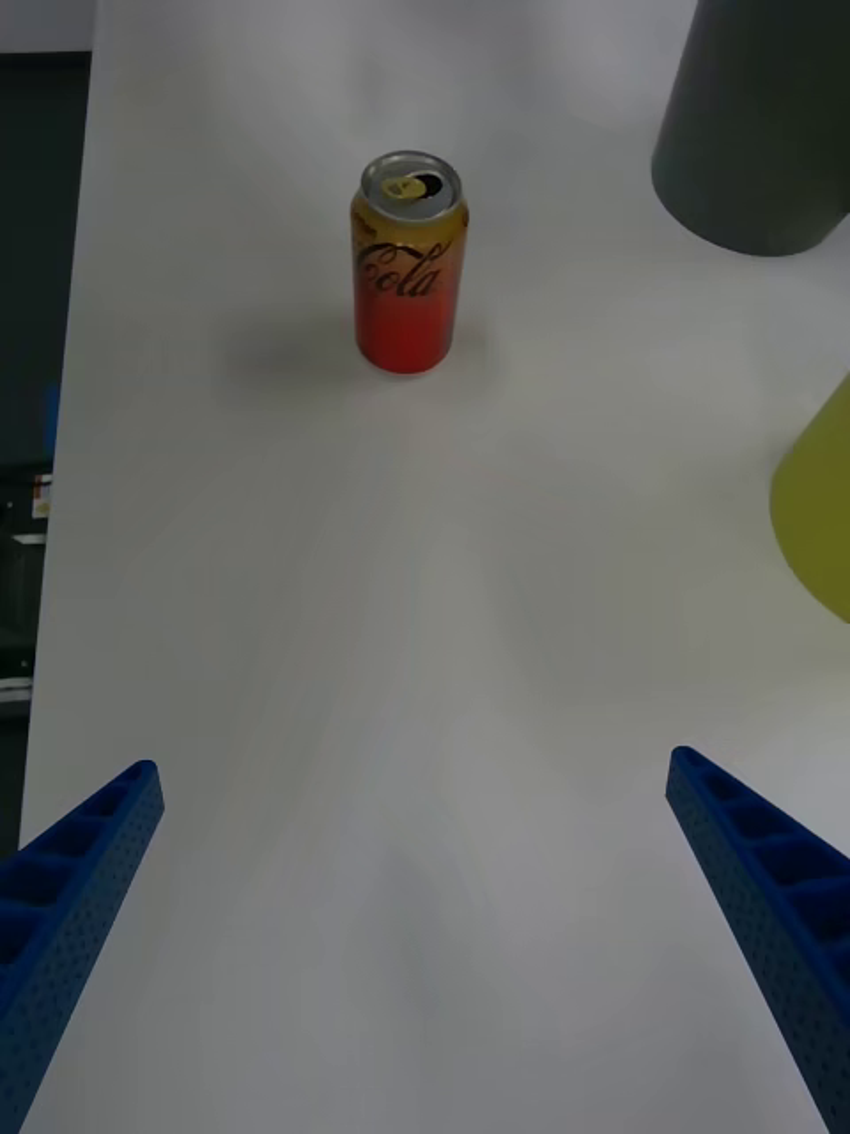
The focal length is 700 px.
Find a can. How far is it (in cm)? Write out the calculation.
Position in the image: (409, 263)
Endpoints: (409, 151), (409, 374)
Apparent span = 374 − 151 = 223 px
Physical span ≈ 12.7 cm
Distance from the camera = focal length × physical span / apparent span = 700 × 12.7 / 223 = 39.9 cm
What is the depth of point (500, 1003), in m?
0.32
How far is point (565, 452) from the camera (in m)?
0.45
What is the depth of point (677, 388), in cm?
47.4
